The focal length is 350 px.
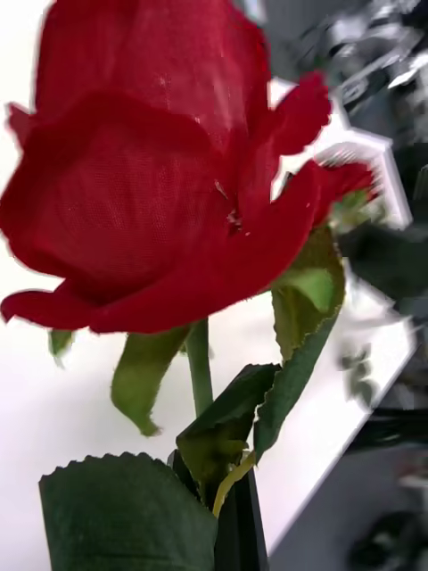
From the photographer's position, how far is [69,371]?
326mm

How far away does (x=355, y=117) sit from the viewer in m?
3.339

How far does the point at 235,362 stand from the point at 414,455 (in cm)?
301.8

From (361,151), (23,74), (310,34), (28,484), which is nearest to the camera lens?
(28,484)

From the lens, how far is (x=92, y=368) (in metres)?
0.341

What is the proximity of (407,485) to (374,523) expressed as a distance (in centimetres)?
53.8

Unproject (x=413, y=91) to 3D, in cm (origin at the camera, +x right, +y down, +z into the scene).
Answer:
(229.1, -222.0, 394.3)

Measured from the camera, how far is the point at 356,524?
79.25 inches

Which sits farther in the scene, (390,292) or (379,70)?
(379,70)

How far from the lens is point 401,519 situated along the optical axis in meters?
2.180

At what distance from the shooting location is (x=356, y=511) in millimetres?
2043

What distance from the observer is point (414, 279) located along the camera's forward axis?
30.0 centimetres

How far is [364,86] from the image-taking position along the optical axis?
1759 mm

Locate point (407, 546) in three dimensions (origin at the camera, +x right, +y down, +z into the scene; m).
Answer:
(1.111, 1.484, 1.968)

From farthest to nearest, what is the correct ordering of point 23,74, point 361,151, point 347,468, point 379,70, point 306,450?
point 347,468, point 379,70, point 361,151, point 306,450, point 23,74

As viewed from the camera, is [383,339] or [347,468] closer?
[383,339]

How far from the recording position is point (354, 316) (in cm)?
75.4

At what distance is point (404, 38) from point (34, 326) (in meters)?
2.297

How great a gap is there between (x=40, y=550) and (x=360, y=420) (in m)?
0.599

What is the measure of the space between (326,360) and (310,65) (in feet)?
7.097

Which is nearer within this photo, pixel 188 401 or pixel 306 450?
pixel 188 401

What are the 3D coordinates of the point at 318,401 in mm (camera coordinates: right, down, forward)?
(183, 199, 601)

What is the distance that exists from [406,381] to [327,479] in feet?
3.687
